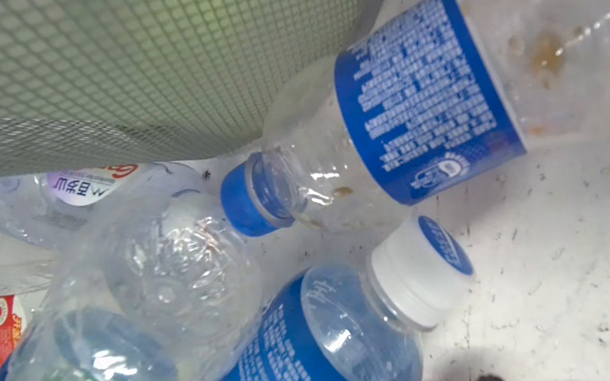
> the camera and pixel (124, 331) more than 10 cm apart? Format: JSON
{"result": true}
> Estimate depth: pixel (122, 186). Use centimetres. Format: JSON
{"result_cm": 20.0}
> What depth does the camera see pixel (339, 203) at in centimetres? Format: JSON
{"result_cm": 12.5}
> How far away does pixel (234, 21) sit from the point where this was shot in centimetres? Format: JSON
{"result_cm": 11.4}
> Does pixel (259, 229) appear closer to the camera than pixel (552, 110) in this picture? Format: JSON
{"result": false}
